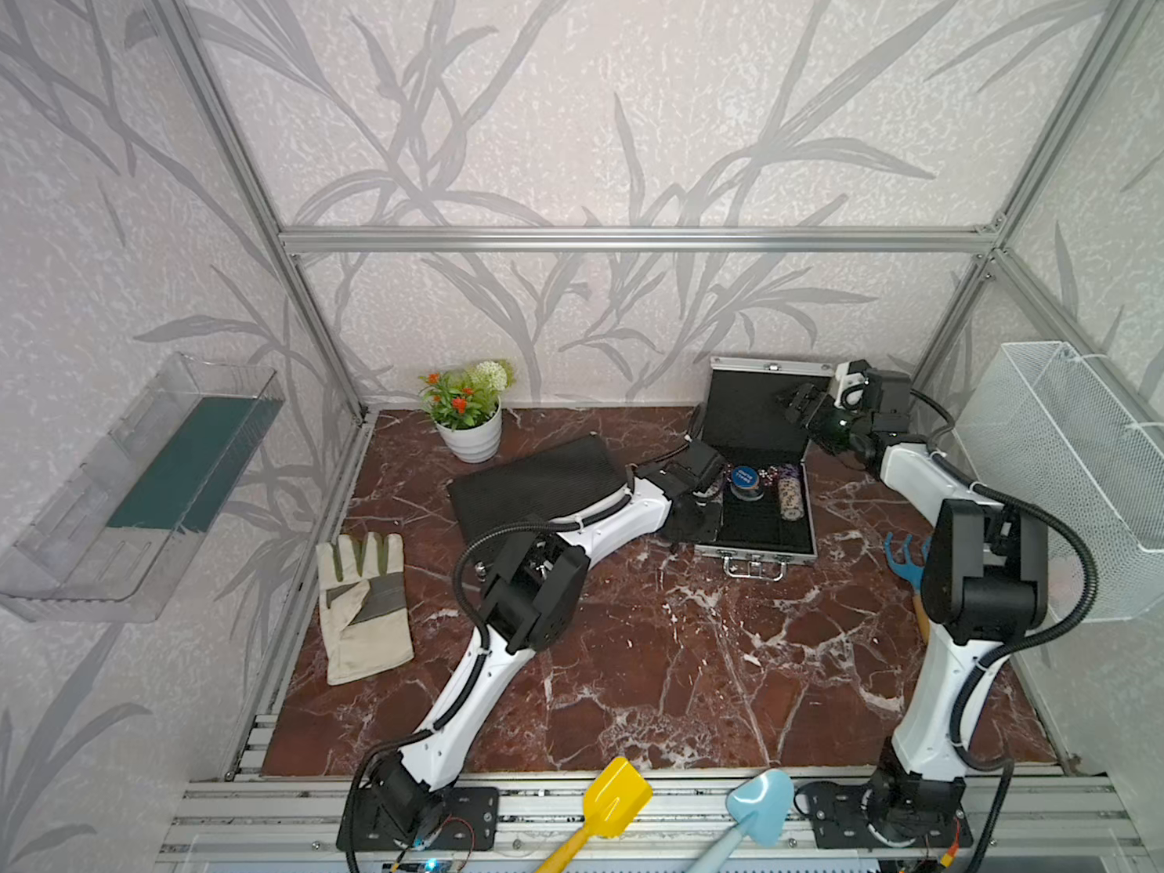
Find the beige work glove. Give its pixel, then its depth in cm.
(363, 608), 92.8 cm
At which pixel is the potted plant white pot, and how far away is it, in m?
(464, 403), 1.023 m
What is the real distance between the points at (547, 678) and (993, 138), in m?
1.049
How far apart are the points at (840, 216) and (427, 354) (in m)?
0.803
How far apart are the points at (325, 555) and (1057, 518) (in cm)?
101.4
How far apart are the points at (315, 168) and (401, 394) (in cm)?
47.1
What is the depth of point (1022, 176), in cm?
88.8
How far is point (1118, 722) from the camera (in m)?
0.766
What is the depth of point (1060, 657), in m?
0.886
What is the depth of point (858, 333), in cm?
113.9
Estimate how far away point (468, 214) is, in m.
0.947
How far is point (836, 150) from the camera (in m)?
0.872
